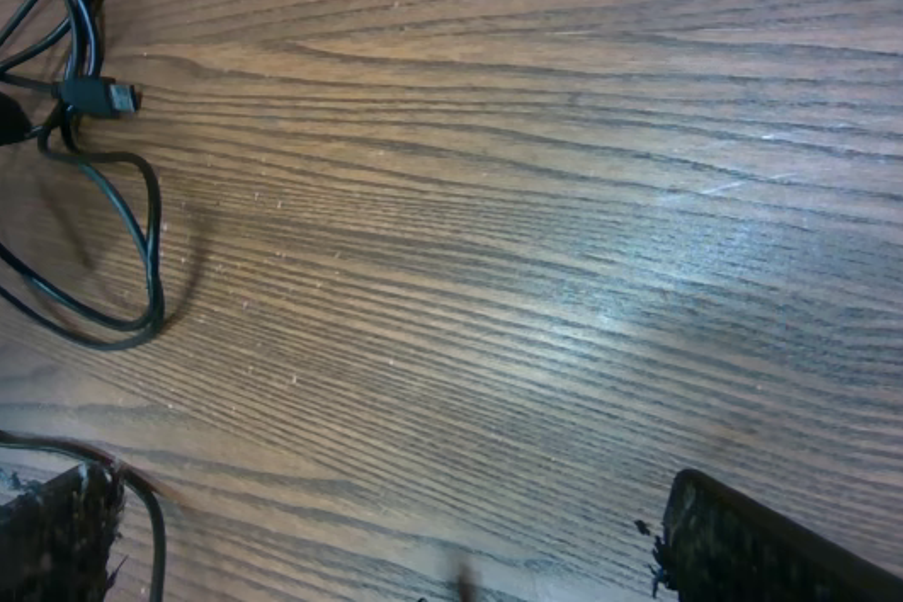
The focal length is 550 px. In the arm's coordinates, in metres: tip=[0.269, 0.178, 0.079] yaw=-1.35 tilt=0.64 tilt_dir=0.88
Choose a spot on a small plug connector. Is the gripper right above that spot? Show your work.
Small plug connector: pixel (104, 99)
Going straight down, the gripper lands at: (517, 420)
Gap right in the image ~ -0.200 m
Gap up in the image ~ 0.139 m
Image right, in the arm's axes = (cos(yaw), sin(yaw)) = (cos(-1.35), sin(-1.35)) = (0.219, -0.976)
Image up, in the arm's axes = (-sin(yaw), cos(yaw)) = (0.976, 0.219)
Move = gap right * image right + gap up * image up = -0.200 * (0.219, -0.976) + 0.139 * (0.976, 0.219) = (0.092, 0.226) m
Target = tip + move = (0.269, 0.178) + (0.092, 0.226) = (0.361, 0.404) m
Distance to move = sqrt(0.092**2 + 0.226**2) = 0.244 m
Lined up (within 0.02 m)? 0.244 >= 0.02, so no
